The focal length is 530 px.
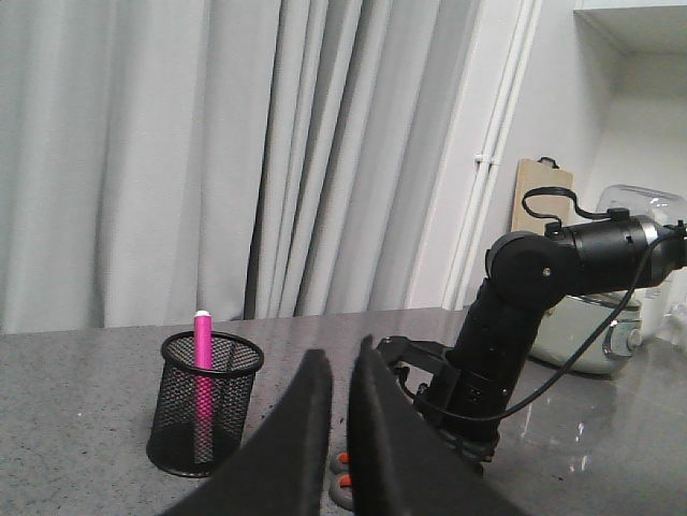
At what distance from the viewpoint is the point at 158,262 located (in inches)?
28.13

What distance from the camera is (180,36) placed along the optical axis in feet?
2.145

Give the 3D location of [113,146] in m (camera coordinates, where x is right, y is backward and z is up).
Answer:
(-0.289, -0.667, 0.112)

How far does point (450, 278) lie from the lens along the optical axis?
1.214 metres

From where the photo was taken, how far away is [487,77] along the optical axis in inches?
44.04

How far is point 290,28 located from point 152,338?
18.43 inches

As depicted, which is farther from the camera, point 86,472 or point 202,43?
point 202,43

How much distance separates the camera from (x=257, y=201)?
841 millimetres

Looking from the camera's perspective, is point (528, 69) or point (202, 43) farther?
point (528, 69)

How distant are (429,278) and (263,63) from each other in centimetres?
61.3

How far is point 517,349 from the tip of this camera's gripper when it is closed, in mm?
326

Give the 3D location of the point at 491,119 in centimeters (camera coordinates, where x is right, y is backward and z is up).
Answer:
(32.2, -116.4, 25.5)

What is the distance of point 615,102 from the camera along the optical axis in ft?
4.994

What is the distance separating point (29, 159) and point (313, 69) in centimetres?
41.4

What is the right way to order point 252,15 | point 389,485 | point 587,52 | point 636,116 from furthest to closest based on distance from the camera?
1. point 636,116
2. point 587,52
3. point 252,15
4. point 389,485

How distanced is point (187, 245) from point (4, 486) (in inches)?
15.46

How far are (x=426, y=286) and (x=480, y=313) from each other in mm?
763

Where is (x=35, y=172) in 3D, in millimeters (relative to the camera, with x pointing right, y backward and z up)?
(-340, -590, 71)

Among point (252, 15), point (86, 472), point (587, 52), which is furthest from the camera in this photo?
point (587, 52)

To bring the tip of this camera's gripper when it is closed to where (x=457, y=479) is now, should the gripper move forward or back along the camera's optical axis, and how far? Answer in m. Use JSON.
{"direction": "back", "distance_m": 0.048}

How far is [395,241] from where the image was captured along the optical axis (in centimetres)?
107.0

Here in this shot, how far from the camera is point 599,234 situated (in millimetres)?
396

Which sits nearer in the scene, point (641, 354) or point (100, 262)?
point (100, 262)

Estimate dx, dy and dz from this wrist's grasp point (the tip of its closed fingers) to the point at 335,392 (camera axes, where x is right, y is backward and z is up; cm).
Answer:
(-1.0, -54.3, -16.1)

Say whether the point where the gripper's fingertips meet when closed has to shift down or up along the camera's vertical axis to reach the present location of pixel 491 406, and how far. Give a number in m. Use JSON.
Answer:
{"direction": "down", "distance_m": 0.100}

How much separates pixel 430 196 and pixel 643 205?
59.8cm

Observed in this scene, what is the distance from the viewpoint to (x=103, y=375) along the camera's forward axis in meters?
0.572
